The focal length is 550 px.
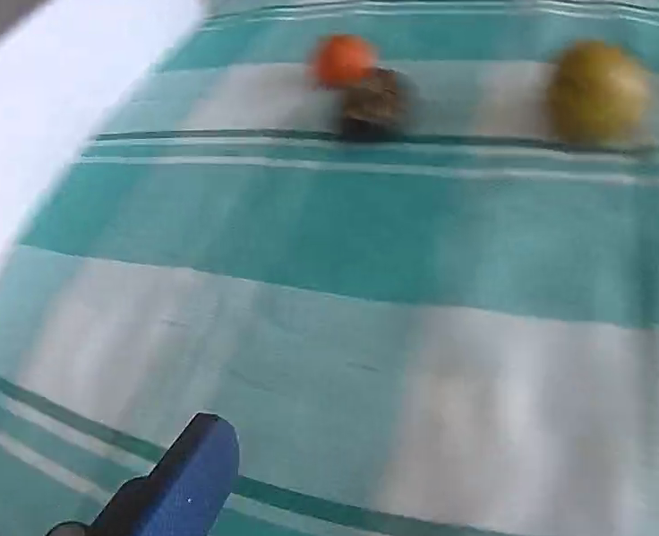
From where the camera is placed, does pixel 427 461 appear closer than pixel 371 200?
Yes

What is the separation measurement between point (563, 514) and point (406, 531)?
42mm

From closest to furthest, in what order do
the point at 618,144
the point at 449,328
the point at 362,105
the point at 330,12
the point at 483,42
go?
the point at 449,328, the point at 618,144, the point at 362,105, the point at 483,42, the point at 330,12

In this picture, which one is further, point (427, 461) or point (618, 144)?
point (618, 144)

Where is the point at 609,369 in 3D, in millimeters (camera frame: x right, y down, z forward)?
(82, 31, 147)

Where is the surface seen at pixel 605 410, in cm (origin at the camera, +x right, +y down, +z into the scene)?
(7.7, 4.1, 13.9)

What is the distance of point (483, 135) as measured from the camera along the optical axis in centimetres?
23.4

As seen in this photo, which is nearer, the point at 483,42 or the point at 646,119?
the point at 646,119

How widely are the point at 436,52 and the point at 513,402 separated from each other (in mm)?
219

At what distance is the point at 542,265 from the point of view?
180mm

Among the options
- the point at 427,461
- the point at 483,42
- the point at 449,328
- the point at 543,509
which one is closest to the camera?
the point at 543,509

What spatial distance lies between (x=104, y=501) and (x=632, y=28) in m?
0.360

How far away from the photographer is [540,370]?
0.507ft

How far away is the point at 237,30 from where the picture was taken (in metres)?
0.390

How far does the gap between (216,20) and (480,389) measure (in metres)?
0.381

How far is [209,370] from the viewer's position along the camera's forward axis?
0.622ft

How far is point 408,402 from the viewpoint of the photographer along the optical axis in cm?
16.1

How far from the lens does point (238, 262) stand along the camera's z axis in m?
0.220

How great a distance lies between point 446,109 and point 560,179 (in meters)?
0.075

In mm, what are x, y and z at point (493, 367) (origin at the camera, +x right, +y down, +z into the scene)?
(49, 31, 160)

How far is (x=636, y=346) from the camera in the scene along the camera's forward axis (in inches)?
5.87

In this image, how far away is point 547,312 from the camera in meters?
0.167

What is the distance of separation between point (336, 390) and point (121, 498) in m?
0.094
